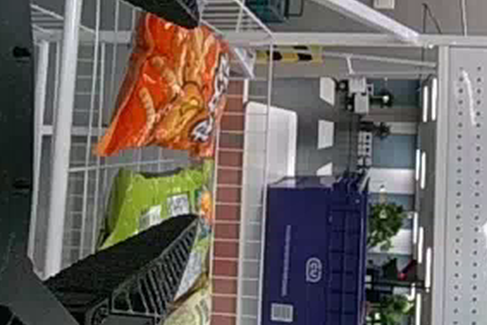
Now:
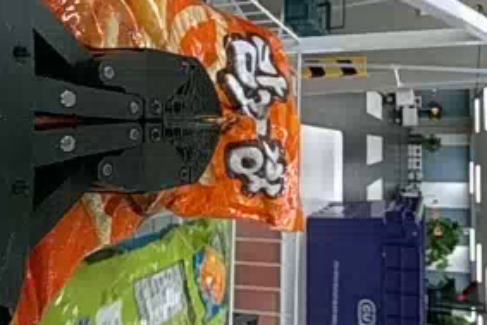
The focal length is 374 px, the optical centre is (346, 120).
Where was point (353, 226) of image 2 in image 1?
[304, 195]
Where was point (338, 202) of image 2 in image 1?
[290, 176]
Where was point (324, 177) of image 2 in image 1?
[279, 154]
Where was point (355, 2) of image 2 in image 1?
out of view
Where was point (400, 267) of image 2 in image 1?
[344, 230]
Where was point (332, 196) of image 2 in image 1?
[286, 171]
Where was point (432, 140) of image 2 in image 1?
[382, 127]
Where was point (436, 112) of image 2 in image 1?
[386, 100]
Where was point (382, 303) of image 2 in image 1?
[328, 261]
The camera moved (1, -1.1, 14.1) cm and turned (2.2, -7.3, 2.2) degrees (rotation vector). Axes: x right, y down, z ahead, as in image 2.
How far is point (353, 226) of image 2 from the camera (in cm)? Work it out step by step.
In image 1: (304, 195)
Lens distortion: small
Without the rotation = (304, 195) rotated by (-2.2, 7.3, -2.2) degrees = (355, 210)
Shift in y = 210 - 226 = -16 px
Pixels from centre = 210 - 120 = 90 px
Depth = (focal length * move down - pixels from centre * move ahead) / shift = (374 * (-1.1) - 90 * 14.1) / (-16) = (-411.4 - 1269) / (-16) = -1680.4 / (-16) = 105.0 cm
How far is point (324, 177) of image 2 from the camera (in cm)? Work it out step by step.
In image 1: (279, 154)
Lens distortion: small
Without the rotation = (279, 154) rotated by (-2.2, 7.3, -2.2) degrees = (329, 170)
Shift in y = 170 - 177 = -7 px, too small to triangulate
Estimated depth ~ 122.4 cm
